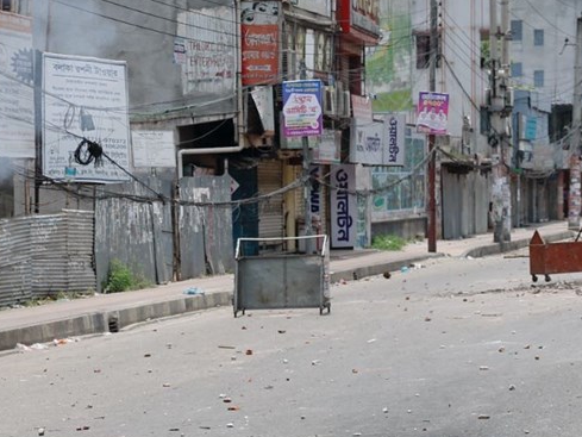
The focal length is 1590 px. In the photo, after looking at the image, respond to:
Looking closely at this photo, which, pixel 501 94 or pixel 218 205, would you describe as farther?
pixel 501 94

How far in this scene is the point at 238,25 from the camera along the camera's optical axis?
43.0m

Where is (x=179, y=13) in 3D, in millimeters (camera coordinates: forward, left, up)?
(43227, 3047, 5574)

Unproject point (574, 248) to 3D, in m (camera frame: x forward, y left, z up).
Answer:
(31.91, -5.61, -0.59)

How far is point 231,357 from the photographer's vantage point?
59.9 feet

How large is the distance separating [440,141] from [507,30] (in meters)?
14.6

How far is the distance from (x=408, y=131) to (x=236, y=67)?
22558mm

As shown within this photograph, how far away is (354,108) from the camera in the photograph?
52246 mm

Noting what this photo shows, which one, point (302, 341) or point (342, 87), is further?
point (342, 87)

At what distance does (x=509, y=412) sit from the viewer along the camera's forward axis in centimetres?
1257

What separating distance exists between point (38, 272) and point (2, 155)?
7.40 ft

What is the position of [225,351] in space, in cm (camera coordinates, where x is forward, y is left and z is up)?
(1909, 79, -161)

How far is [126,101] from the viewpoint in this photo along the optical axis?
1359 inches

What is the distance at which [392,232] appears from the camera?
60.6m

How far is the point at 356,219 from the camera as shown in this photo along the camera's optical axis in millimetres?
53344

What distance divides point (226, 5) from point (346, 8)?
10.4 metres

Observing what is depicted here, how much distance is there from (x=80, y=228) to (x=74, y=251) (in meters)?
0.57

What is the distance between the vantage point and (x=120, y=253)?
3315 cm

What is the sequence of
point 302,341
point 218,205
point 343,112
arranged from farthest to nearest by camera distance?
point 343,112, point 218,205, point 302,341

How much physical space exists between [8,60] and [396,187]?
32819mm

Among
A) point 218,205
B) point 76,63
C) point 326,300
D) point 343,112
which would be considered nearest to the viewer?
point 326,300

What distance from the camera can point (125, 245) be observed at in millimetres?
33436
